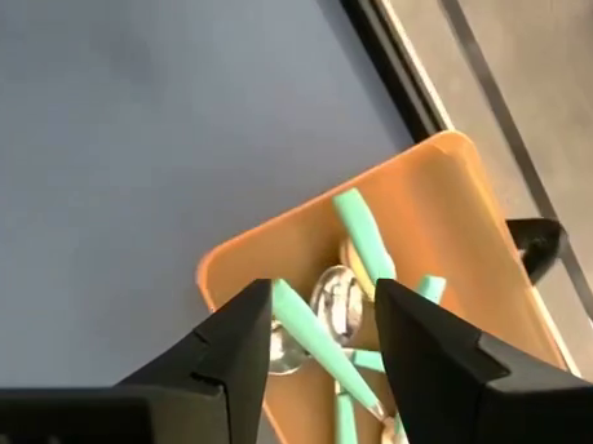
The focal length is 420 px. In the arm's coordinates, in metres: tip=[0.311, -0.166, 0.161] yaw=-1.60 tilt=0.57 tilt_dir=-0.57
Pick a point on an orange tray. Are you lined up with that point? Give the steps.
Orange tray: pixel (269, 252)
Spot straight below the gripper: (227, 292)
Error right in the picture ≈ 0.026 m
Error up in the picture ≈ 0.026 m
Picture right, in the arm's axes = (cos(yaw), sin(yaw)) = (cos(-1.60), sin(-1.60)) = (-0.029, -1.000)
Picture up, in the arm's axes = (-sin(yaw), cos(yaw)) = (1.000, -0.029)
Move = error right × picture right + error up × picture up = 0.026 × (-0.029, -1.000) + 0.026 × (1.000, -0.029) = (0.025, -0.027) m
New position = tip + move = (0.311, -0.166) + (0.025, -0.027) = (0.336, -0.193) m
Length of the move = √(0.025² + (-0.027)²) = 0.037 m
Lined up (within 0.02 m)? 0.037 ≥ 0.02, so no
